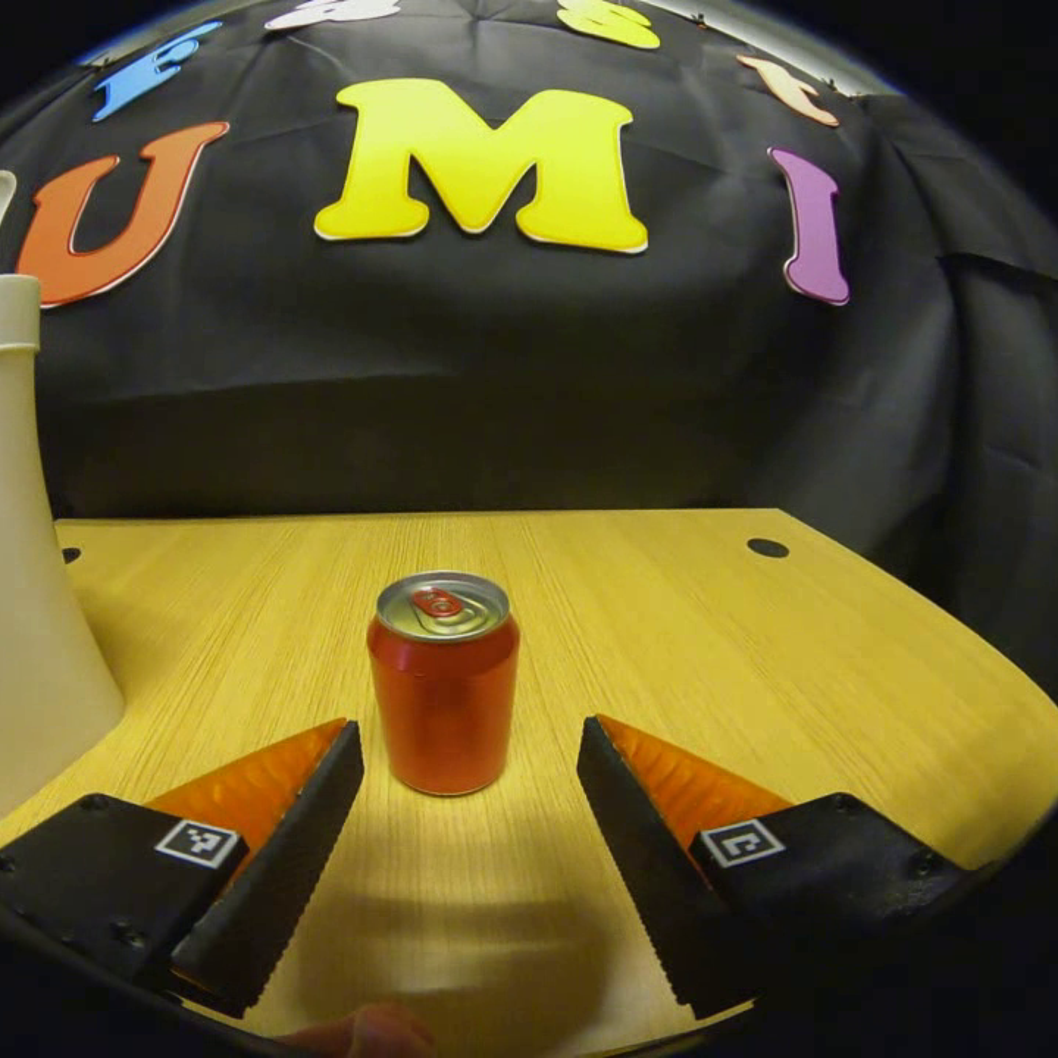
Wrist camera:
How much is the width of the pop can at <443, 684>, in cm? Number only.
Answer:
5.5
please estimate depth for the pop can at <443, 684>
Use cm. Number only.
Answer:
16.1
